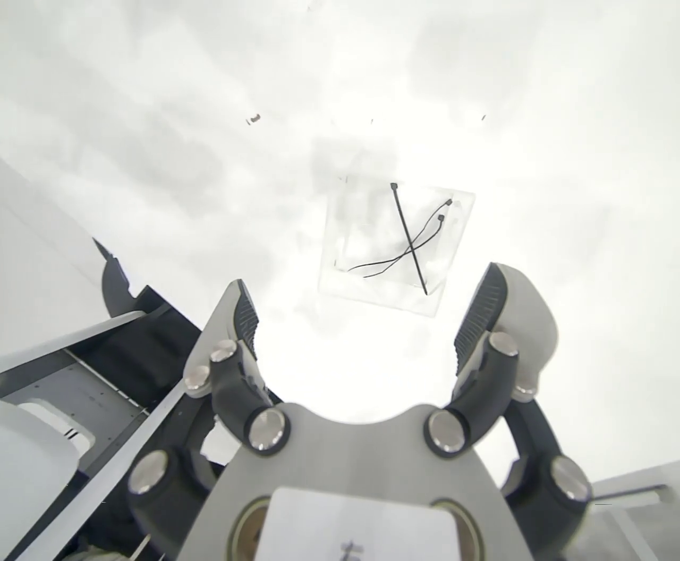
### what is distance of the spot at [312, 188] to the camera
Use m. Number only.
0.198

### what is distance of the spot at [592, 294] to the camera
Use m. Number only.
0.199

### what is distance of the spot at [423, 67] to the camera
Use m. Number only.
0.159

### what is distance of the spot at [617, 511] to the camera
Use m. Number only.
1.214

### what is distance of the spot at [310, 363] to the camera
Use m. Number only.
0.270

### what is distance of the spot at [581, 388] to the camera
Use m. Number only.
0.233

